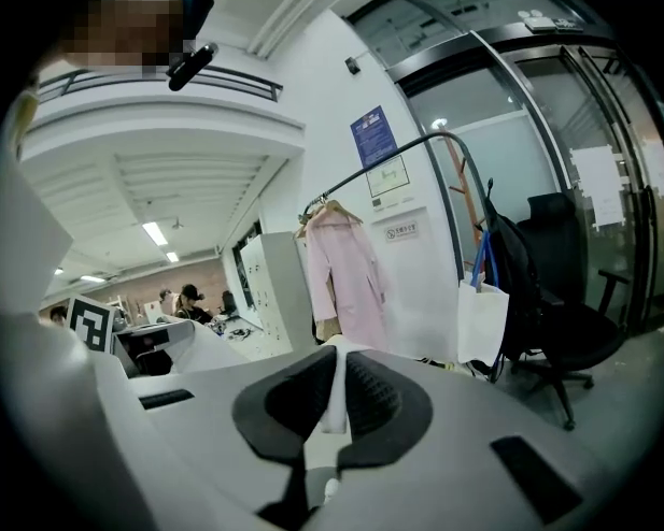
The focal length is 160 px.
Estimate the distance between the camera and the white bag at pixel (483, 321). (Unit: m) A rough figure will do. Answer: 0.38 m from the camera.
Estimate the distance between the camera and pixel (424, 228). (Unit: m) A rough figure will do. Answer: 0.97 m from the camera.
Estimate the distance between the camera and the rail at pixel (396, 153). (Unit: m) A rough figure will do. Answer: 0.60 m from the camera.
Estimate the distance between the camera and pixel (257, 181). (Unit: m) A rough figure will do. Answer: 2.23 m from the camera.
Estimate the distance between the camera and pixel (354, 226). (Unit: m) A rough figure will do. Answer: 1.03 m from the camera.
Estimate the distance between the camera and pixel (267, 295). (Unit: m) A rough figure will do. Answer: 1.82 m from the camera.
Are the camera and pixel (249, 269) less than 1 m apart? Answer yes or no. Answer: no
